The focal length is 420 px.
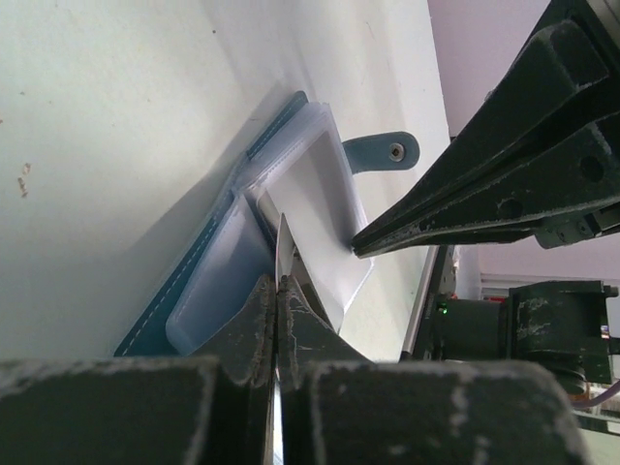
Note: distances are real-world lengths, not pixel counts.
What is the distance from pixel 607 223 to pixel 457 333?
0.270 metres

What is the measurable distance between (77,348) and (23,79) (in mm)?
69

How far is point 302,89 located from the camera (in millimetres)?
216

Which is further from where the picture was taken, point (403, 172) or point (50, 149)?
point (403, 172)

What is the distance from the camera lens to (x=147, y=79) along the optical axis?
12.9cm

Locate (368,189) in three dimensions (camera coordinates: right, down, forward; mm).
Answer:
(41, -31, 299)

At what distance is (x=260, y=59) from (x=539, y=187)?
123mm

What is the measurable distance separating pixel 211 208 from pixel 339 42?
160 millimetres

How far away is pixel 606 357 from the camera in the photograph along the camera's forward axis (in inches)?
13.06

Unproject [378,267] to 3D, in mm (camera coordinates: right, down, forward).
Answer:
(50, 26, 313)

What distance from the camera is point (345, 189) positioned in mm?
204

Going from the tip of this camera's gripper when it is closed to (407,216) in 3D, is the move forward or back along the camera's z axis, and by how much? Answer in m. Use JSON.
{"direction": "forward", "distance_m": 0.031}

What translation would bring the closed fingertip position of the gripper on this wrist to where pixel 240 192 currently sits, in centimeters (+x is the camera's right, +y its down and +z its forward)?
(-1.4, -3.3, 0.4)

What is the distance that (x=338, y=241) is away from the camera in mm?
203

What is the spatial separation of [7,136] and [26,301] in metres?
0.040

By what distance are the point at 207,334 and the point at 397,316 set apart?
0.251 metres

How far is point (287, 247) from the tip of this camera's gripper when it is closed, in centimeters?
2.2

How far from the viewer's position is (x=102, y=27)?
11.4cm

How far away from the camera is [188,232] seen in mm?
143

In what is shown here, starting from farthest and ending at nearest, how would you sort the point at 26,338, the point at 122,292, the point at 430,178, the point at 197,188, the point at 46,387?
1. the point at 430,178
2. the point at 197,188
3. the point at 122,292
4. the point at 26,338
5. the point at 46,387

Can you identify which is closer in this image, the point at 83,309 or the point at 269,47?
the point at 83,309

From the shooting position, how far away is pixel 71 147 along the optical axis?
0.106m

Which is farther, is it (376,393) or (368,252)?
(368,252)

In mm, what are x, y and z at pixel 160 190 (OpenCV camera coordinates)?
(-49, -14, 132)

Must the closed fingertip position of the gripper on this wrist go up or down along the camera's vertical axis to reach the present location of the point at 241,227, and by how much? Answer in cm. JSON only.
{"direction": "up", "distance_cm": 2.0}

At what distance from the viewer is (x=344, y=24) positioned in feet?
0.871

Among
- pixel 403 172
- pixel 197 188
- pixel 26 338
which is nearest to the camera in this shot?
pixel 26 338
